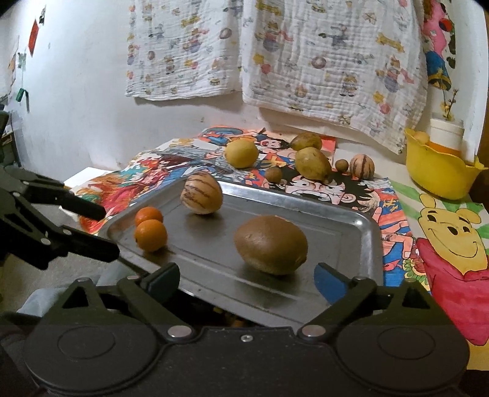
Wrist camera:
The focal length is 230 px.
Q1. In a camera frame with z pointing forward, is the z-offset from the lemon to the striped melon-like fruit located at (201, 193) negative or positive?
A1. negative

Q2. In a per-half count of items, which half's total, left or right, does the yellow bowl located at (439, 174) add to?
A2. right

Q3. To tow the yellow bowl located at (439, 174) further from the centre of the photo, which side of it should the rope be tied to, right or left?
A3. right

